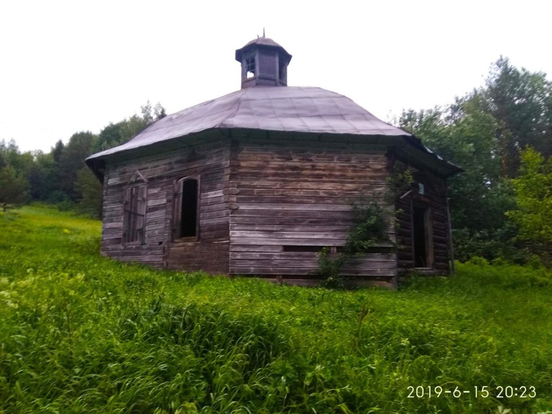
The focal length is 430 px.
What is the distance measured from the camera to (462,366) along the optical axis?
14.2 ft

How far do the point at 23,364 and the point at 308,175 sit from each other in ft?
25.4

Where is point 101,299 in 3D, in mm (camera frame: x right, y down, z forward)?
(-2234, 1191, 5520)

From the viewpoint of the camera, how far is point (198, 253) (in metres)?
10.5

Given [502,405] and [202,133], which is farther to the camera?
[202,133]

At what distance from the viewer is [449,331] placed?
5.36m

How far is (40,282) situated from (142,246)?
505 cm

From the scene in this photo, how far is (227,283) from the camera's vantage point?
327 inches

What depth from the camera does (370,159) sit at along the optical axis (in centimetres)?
1070

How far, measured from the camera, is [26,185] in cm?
3500

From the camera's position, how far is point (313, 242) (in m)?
10.1

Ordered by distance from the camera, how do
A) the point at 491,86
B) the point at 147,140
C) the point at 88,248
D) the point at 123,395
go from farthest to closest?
the point at 491,86 → the point at 88,248 → the point at 147,140 → the point at 123,395

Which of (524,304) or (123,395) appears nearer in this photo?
(123,395)

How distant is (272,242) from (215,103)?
6032 mm

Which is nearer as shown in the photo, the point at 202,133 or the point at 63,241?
the point at 202,133

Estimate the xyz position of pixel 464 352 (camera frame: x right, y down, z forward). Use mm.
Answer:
(2111, 1628, 4828)

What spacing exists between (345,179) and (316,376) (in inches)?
285

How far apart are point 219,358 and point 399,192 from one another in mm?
7997

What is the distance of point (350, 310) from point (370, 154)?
5.29 metres

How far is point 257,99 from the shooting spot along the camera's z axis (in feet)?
42.0

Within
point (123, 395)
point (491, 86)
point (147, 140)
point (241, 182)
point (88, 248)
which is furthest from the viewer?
point (491, 86)

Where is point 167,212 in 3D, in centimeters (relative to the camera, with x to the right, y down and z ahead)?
(-285, 13, 1134)

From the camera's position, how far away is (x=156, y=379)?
355cm
